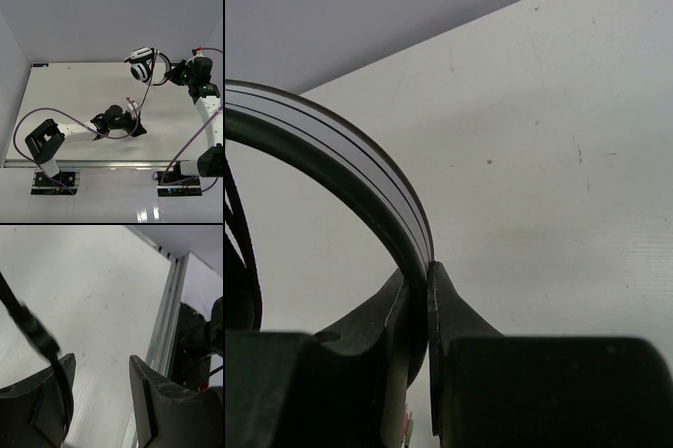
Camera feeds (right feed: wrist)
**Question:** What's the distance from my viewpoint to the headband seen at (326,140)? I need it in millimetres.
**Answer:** It's roughly 114mm from the lens.

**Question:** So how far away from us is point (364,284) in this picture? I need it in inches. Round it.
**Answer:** Somewhere near 22in.

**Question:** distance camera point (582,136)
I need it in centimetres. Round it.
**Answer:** About 42cm from the camera.

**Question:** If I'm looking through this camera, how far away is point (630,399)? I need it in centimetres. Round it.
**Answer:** It's roughly 3cm from the lens.

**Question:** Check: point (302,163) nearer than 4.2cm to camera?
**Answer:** no

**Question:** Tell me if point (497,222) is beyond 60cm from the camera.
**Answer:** no

